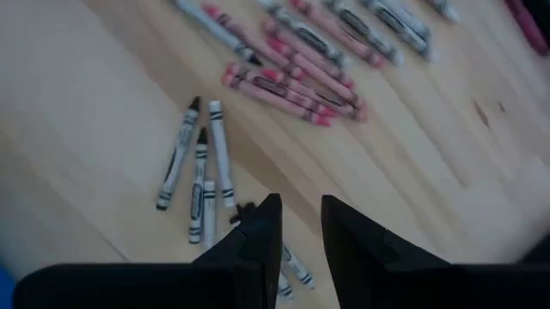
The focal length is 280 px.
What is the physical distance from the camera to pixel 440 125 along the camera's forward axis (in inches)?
9.47

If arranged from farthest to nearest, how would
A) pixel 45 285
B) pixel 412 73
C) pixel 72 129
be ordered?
pixel 412 73, pixel 72 129, pixel 45 285

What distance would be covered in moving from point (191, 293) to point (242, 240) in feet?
0.10

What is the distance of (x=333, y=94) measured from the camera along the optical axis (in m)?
0.23

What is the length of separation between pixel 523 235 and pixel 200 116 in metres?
0.31

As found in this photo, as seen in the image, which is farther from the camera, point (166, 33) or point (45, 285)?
point (166, 33)

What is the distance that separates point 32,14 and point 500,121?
0.39m

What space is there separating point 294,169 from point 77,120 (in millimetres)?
170

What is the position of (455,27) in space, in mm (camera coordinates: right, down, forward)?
(152, -110, 235)

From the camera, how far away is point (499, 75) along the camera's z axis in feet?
0.80

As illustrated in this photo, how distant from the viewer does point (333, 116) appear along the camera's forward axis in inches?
9.05

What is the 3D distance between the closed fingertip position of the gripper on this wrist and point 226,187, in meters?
0.12

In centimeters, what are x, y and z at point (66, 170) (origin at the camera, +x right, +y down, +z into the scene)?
(-16.0, 1.1, 21.2)

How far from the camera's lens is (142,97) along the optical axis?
214 millimetres

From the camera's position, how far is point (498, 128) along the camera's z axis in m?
0.25

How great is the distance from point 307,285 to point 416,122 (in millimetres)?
167

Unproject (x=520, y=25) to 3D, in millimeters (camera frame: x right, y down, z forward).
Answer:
(212, -114, 241)

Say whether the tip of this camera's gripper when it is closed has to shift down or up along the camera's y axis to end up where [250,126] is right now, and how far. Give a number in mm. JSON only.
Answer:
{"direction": "up", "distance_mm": 42}

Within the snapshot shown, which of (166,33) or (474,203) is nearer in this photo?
(166,33)

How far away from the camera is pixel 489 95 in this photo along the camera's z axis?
24.3 centimetres

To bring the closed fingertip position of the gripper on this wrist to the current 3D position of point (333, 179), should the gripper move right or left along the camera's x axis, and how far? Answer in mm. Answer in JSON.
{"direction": "right", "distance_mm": 37}

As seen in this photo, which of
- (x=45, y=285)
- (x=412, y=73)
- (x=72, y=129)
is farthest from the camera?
(x=412, y=73)

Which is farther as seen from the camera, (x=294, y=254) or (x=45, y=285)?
(x=294, y=254)

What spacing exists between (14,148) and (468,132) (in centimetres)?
36.7

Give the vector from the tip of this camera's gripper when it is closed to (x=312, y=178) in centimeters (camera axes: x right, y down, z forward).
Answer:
(2.0, 0.0, 12.3)

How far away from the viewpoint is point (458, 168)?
0.804ft

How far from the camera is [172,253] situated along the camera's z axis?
22.5cm
